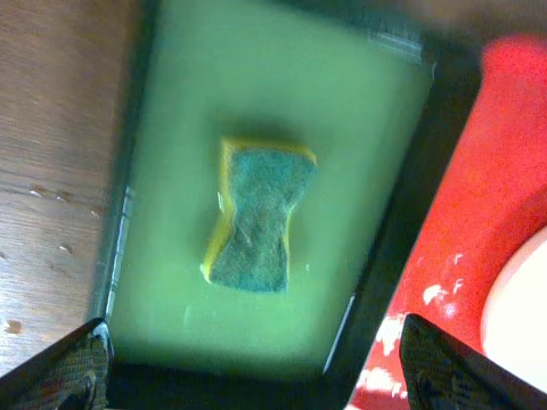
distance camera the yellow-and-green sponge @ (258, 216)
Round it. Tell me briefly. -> I'd say 0.22m.
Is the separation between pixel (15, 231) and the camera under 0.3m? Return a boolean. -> true
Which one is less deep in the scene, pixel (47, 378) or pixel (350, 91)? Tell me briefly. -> Going with pixel (47, 378).
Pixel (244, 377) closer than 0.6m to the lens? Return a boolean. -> true
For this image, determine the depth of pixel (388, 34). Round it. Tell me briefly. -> It's about 0.23m away.
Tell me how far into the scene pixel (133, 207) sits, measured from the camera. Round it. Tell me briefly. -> That's 0.23m.
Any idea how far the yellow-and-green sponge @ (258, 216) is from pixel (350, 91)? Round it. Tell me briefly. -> I get 0.10m.
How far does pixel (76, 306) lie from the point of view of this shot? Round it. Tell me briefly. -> About 0.25m from the camera.
